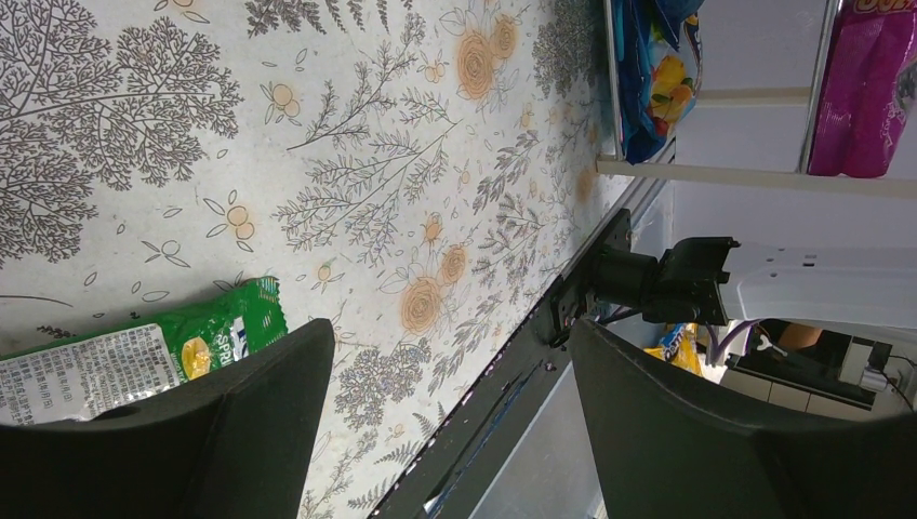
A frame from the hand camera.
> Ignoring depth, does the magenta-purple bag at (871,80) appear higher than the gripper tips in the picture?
yes
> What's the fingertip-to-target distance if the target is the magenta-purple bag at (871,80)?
0.382 m
